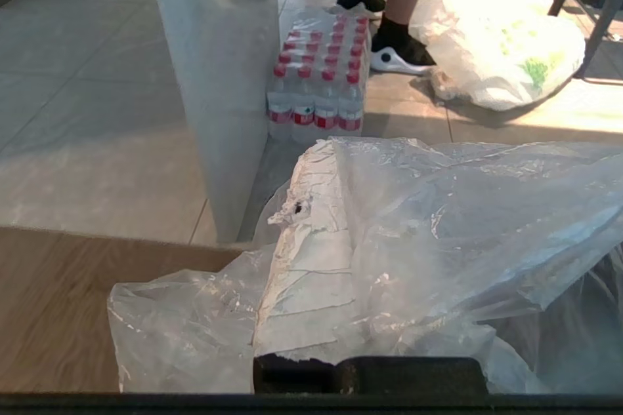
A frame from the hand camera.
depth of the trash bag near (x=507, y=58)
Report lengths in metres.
1.217 m
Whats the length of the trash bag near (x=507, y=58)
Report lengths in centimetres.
47.8 cm
